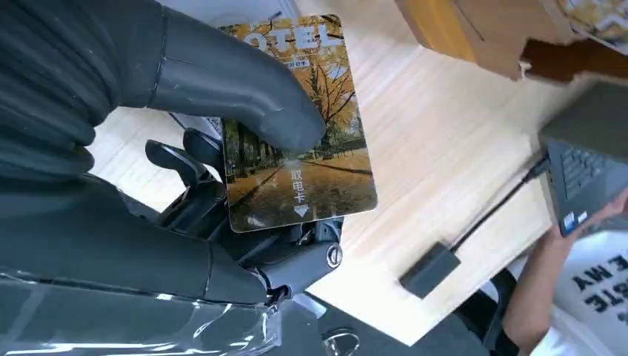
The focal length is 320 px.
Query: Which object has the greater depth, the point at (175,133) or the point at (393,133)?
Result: point at (393,133)
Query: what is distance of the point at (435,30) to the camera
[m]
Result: 0.250
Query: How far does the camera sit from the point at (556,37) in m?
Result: 0.149
